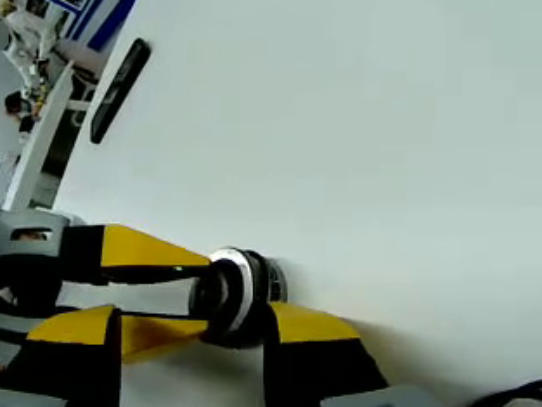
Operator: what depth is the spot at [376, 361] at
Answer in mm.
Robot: 107 mm
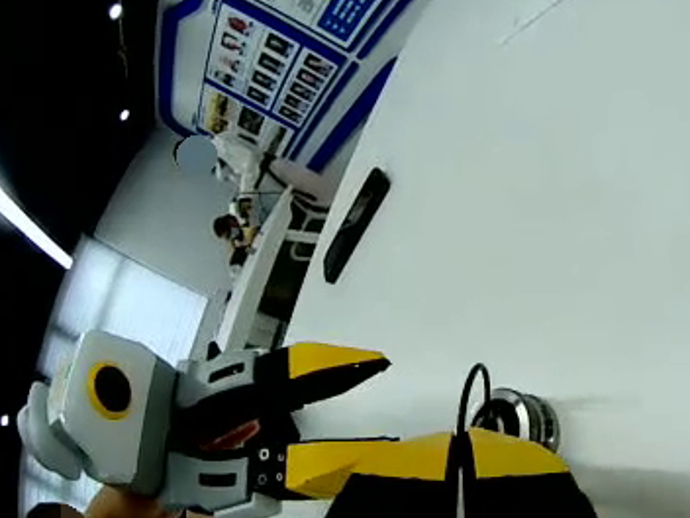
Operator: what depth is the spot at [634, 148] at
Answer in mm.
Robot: 158 mm
